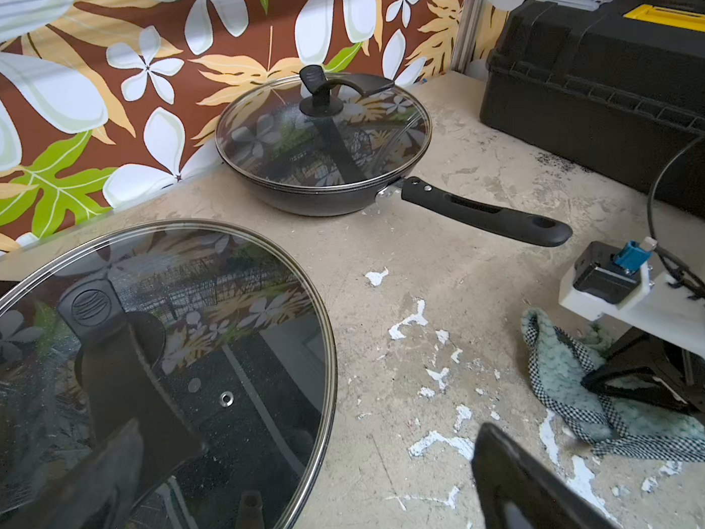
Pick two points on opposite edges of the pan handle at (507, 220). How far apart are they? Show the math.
Physical span ≈ 16.3 cm
Edges: (403, 188), (567, 239)
Span in pixels = √((567 − 403)² + (239 − 188)²) = 172 px
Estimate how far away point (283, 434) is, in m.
0.22
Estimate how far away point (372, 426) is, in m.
0.31
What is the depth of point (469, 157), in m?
0.57
